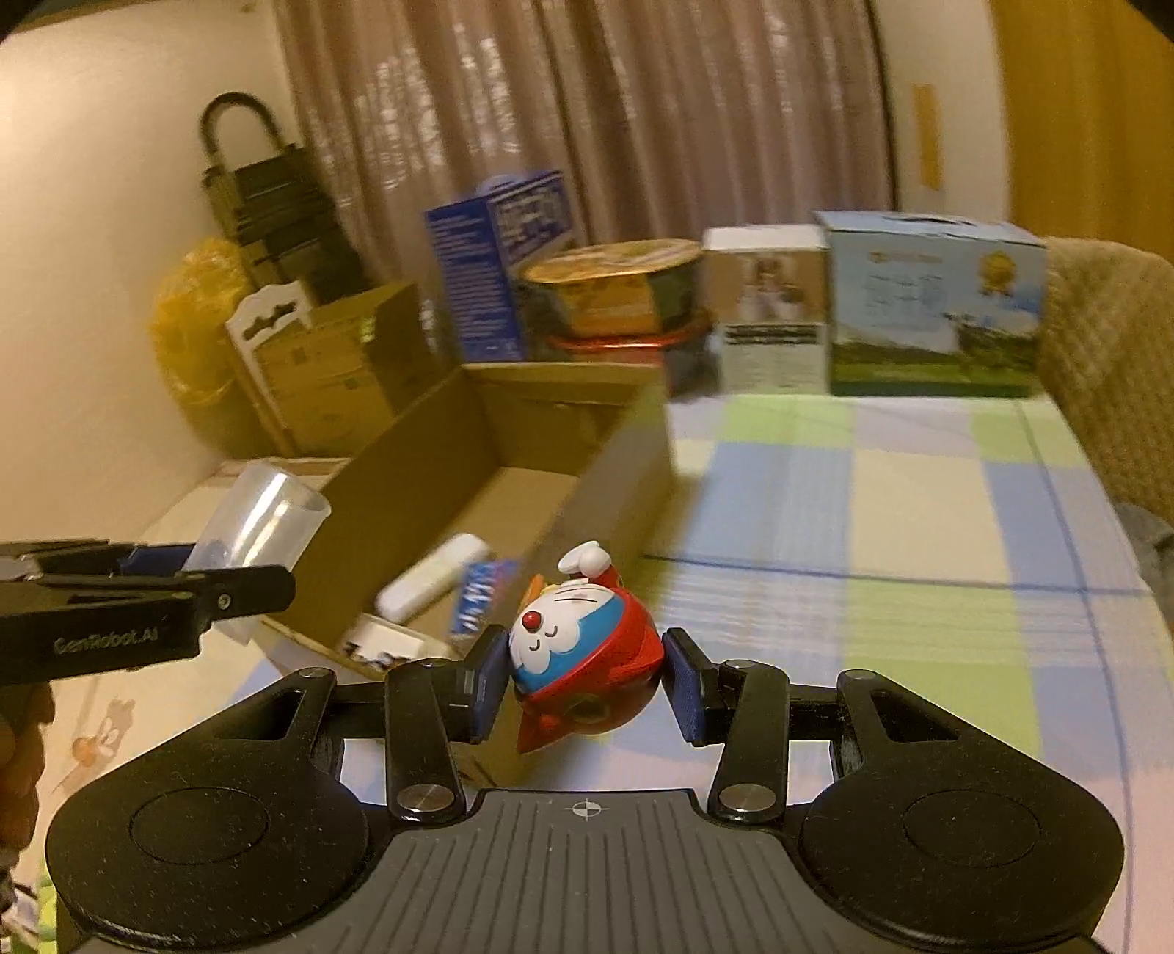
| estimated width of the round red-and-blue cat figurine | 3.5 centimetres. |
| closest to lens, the round red-and-blue cat figurine or the blue milk box at column 935, row 299 | The round red-and-blue cat figurine. |
